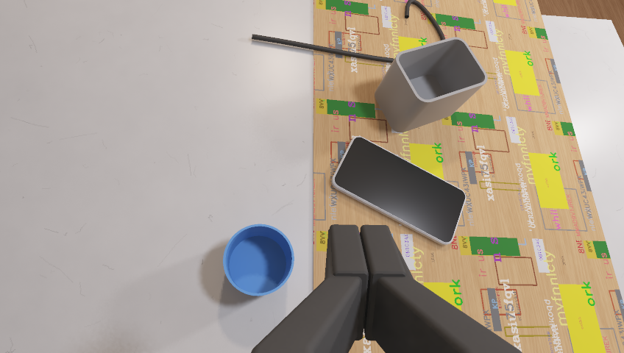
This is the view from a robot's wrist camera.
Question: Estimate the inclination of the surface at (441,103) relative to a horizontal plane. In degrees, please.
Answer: 90°

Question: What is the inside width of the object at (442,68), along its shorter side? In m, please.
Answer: 0.060 metres

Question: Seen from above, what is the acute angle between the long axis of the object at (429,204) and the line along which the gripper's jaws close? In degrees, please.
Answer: 26°

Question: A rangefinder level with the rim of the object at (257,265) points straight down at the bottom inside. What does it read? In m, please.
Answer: 0.041 metres

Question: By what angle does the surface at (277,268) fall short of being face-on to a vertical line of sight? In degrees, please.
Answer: 0°

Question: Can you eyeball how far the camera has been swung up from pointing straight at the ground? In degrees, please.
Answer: 22°

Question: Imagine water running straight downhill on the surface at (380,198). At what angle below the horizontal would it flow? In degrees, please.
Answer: 0°

